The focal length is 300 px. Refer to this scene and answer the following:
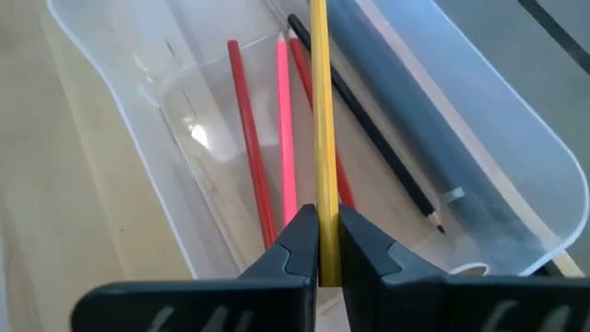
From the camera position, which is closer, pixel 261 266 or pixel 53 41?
pixel 261 266

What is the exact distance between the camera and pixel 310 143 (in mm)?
187

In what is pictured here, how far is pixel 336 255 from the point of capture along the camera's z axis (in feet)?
0.29

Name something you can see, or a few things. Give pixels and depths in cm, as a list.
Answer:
- yellow pencil (321,92): 10.6 cm

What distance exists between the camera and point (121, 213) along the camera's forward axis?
0.17 meters

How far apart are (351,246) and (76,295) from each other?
0.546 feet

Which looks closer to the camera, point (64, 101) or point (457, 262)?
point (457, 262)

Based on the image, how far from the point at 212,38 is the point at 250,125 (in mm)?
77

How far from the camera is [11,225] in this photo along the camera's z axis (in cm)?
17.1

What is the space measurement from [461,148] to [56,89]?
26.2 centimetres

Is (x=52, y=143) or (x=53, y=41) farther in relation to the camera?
(x=53, y=41)

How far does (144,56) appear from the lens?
0.21 metres

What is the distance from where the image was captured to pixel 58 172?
0.595 feet

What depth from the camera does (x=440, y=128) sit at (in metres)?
0.18

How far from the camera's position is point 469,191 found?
6.60 inches

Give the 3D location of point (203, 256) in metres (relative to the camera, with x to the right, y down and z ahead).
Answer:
(-0.054, 0.050, 0.168)

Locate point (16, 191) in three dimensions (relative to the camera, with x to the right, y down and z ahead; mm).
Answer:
(-170, 14, 177)

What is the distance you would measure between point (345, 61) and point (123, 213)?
0.17 metres
